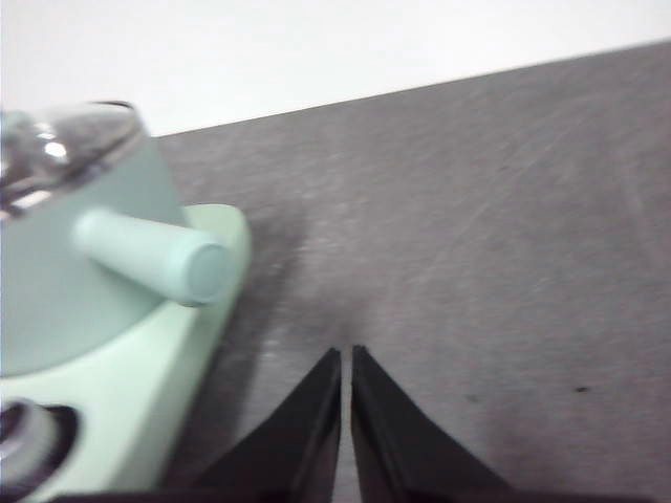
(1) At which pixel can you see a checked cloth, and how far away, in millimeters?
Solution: I'd need a view that shows the checked cloth, and this one doesn't.
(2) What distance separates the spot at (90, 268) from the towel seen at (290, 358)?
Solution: I can't find the towel in this picture.
